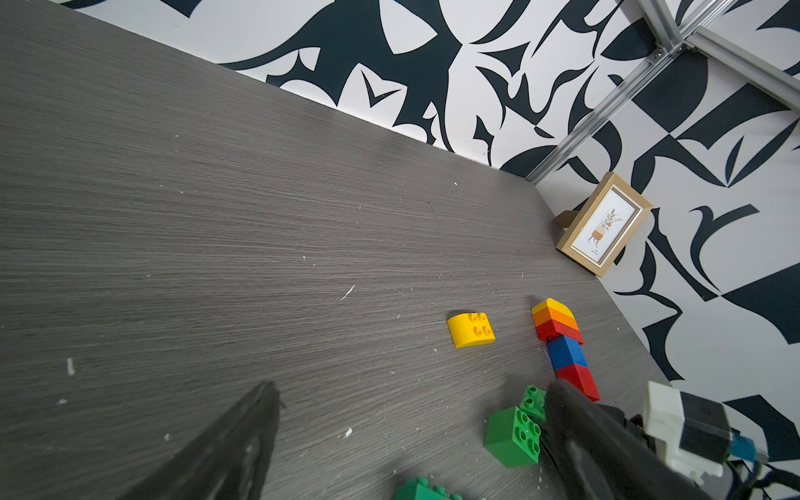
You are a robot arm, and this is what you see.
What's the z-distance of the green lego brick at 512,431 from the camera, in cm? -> roughly 25.6 centimeters
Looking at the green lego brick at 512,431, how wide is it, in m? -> roughly 0.050 meters
